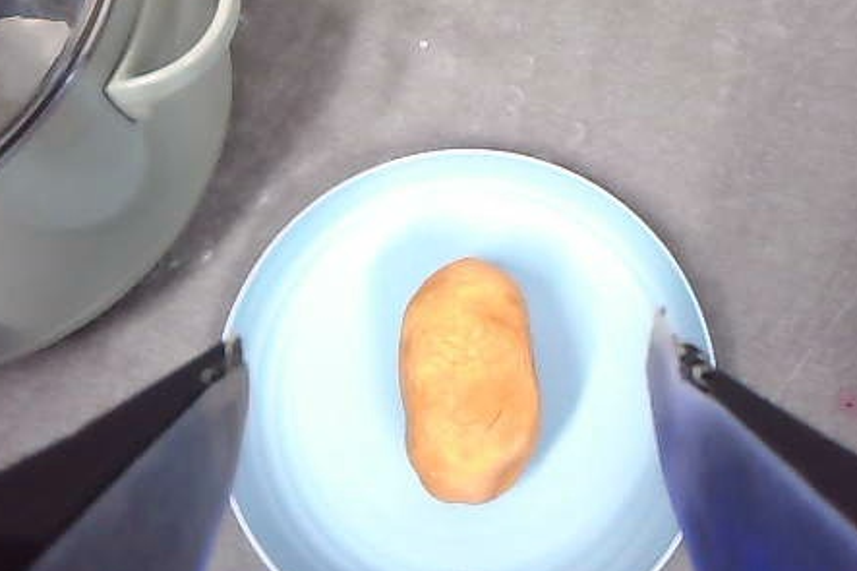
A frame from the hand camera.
L/R offset to the potato from the tips, in cm? Count right as positive.

0.2

Side of the plate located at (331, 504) with respect to the end effector: left or right?

left

In gripper-forward terms, how far away is the potato from the tips, in cm?

15.9

